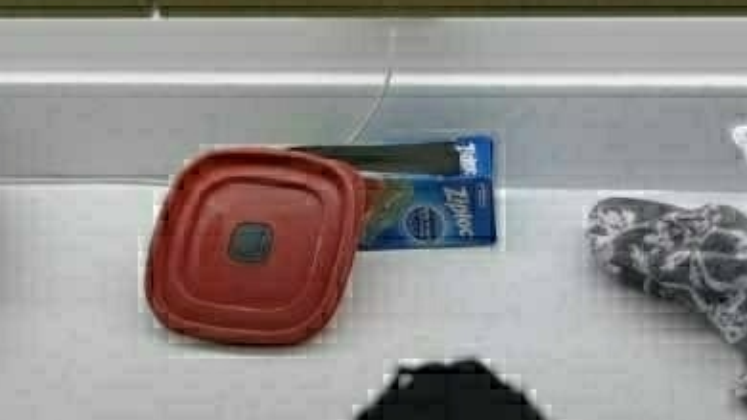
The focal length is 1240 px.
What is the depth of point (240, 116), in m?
0.89
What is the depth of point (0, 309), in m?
0.83
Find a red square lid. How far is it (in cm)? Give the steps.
Pixel: (259, 229)
Endpoints: (230, 342), (278, 150)
Apparent size = √((278 − 230)² + (342 − 150)²) = 198 px
Real size ≈ 13.6 cm
Distance from the camera = focal length × real size / apparent size = 1240 × 13.6 / 198 = 85.2 cm
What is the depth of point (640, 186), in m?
0.89
